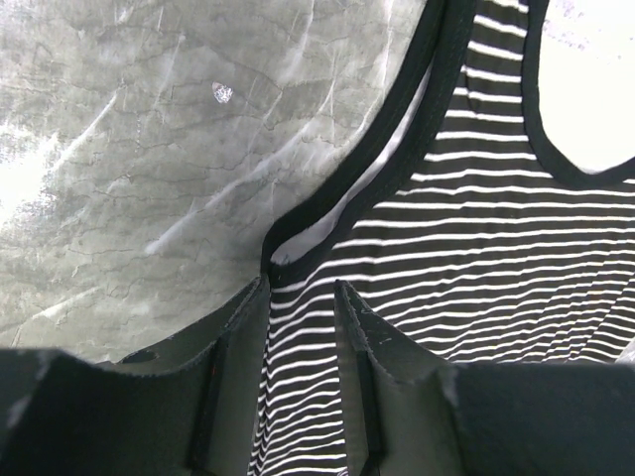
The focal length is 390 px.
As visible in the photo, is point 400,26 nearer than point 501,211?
Yes

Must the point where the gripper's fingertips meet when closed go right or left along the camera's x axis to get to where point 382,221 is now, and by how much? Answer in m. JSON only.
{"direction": "right", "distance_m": 0.039}

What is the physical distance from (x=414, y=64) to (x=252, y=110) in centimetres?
7.1

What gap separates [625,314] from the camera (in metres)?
0.329

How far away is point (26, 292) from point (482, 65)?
20.6 centimetres

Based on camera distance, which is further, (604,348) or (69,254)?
(604,348)

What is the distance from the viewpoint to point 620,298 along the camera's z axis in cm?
31.7

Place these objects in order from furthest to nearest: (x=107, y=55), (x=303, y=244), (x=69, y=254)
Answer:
(x=303, y=244) > (x=69, y=254) > (x=107, y=55)

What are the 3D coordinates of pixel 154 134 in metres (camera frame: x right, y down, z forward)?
(-0.055, -0.036, 0.132)

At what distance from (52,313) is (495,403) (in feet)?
0.531

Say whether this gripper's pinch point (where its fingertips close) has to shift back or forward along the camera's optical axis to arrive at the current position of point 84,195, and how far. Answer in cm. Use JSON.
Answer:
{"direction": "back", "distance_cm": 1.8}

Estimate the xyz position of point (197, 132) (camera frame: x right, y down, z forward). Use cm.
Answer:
(-4.2, -3.8, 13.7)

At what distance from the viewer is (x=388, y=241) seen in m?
0.203

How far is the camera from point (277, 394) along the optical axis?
0.224m

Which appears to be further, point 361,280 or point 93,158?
point 361,280

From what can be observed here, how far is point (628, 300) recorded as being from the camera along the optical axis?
319mm

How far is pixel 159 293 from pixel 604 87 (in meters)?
0.256

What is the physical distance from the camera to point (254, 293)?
0.126 meters

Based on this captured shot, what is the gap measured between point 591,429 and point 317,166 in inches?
5.60

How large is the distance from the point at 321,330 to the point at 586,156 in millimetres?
193

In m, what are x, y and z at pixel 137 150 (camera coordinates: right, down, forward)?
(-0.061, -0.031, 0.132)

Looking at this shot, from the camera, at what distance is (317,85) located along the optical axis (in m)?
0.148

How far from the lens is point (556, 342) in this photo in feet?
1.069

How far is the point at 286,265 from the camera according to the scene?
0.180 metres

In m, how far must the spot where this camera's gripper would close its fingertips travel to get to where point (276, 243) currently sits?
0.030

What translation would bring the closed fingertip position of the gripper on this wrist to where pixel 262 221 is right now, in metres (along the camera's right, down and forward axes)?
(-0.017, -0.026, 0.015)

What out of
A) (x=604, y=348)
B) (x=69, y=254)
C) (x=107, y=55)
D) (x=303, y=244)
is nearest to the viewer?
(x=107, y=55)
